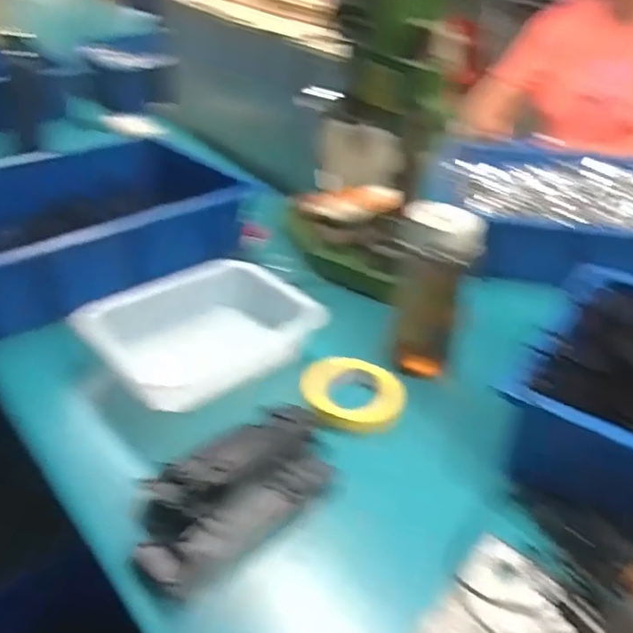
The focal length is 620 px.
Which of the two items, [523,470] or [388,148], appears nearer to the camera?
[523,470]

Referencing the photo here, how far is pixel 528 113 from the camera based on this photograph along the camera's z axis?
1.399 metres

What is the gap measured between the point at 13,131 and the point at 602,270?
3.777ft

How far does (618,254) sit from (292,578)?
0.524 metres

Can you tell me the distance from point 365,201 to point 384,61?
9.37 inches

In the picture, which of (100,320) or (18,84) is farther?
(18,84)

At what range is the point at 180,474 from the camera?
1.840 ft

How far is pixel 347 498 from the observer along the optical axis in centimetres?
57.5

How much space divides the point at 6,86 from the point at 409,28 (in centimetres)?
88.6

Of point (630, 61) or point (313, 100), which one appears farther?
point (630, 61)

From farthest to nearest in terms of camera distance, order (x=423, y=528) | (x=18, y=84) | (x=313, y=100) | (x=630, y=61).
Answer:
(x=630, y=61) → (x=18, y=84) → (x=313, y=100) → (x=423, y=528)

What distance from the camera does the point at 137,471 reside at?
0.555 metres

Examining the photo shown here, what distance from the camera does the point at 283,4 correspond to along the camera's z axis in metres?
1.424

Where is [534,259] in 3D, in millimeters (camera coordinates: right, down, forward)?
(258, -68, 727)

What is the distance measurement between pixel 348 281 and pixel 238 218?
20.5 cm

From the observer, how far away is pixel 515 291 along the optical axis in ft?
2.427

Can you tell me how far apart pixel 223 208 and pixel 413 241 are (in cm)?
36.4

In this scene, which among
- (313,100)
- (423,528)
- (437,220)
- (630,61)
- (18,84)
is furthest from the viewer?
(630,61)

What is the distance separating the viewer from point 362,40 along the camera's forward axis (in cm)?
79.8

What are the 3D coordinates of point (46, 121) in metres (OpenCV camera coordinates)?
(-0.546, -0.395, 1.243)

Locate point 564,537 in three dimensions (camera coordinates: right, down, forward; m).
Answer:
(0.221, 0.197, 0.549)

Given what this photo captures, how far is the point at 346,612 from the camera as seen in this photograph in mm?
500

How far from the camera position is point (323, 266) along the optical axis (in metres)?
1.004
